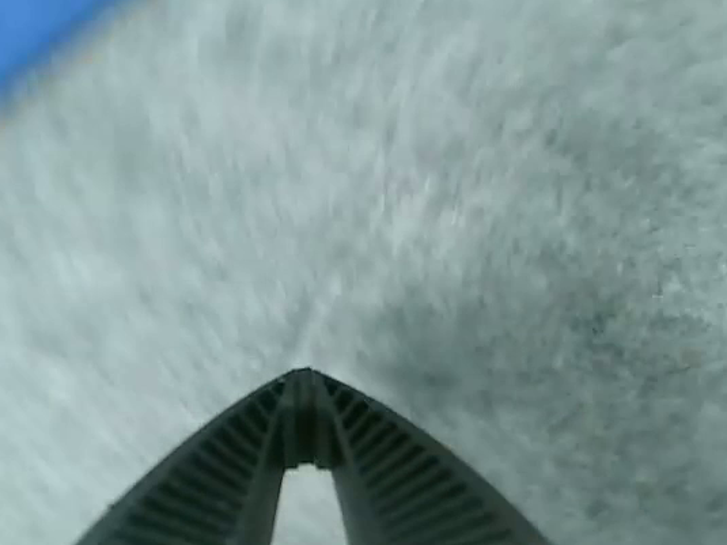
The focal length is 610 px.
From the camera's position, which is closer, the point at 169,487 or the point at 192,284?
the point at 169,487

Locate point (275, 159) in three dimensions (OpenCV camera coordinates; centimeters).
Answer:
(-2.3, -3.0, 16.3)

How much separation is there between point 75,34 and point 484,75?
108mm

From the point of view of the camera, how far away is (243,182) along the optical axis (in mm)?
163

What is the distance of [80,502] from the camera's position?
16.0cm

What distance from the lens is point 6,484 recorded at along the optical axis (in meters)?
0.159

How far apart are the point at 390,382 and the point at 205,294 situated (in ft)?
0.180

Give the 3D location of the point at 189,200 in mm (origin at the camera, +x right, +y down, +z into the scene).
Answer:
(-46, -19, 163)

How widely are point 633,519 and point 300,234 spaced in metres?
0.120

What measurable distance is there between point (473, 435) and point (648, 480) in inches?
1.98

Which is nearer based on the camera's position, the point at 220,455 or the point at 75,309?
the point at 220,455

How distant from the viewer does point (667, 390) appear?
6.74 inches

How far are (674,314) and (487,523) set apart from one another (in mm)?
113

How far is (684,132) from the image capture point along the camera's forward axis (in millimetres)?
174

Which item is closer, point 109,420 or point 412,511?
point 412,511

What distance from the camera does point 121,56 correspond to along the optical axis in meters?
0.160

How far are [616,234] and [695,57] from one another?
0.055m

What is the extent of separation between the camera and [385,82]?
0.537 feet

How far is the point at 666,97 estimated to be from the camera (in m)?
0.174

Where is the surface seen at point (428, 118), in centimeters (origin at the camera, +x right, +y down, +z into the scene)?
(1.7, -4.1, 16.5)

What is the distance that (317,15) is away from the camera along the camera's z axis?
16.2 centimetres
